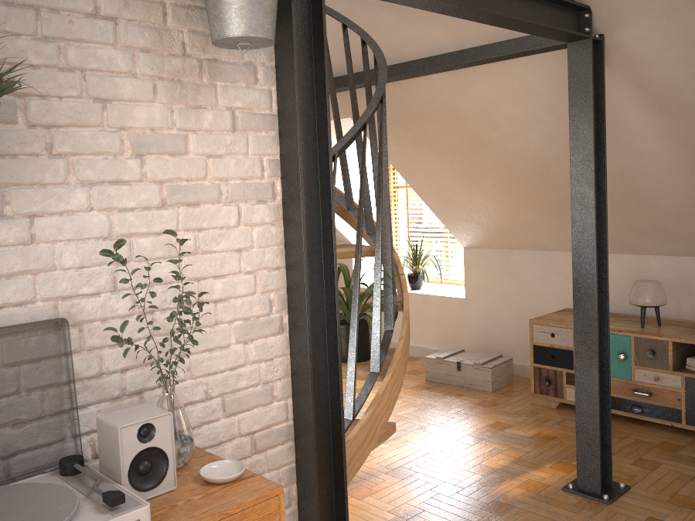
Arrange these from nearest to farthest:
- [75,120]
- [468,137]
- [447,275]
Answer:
[75,120], [468,137], [447,275]

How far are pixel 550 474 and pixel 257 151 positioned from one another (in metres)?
2.76

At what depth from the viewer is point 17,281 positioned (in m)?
1.65

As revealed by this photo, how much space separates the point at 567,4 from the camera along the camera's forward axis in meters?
3.21

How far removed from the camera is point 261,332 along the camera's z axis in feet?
7.07

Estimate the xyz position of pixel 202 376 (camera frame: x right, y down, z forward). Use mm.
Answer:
(-423, 336, 2015)

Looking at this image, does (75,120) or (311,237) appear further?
(311,237)

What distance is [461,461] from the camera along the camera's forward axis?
4.15 meters

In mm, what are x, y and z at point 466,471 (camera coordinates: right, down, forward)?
(689, 1217, 4005)

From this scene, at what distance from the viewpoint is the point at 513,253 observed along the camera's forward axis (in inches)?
228

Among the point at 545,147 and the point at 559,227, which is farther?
the point at 559,227

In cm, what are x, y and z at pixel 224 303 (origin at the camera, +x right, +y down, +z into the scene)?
(-37, 13, 206)

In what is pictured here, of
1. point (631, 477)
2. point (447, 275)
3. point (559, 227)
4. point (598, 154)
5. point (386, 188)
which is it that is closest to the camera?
point (386, 188)

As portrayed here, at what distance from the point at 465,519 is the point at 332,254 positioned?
189 cm

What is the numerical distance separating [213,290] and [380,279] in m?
1.01

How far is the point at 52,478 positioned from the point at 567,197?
13.1 ft

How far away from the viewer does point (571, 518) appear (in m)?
3.40

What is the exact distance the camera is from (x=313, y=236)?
2.23 m

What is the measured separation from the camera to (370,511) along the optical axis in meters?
3.57

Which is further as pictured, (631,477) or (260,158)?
(631,477)

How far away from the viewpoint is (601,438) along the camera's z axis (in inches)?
145

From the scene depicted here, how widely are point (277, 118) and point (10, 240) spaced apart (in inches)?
34.6

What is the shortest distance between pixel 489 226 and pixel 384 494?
2.61 m
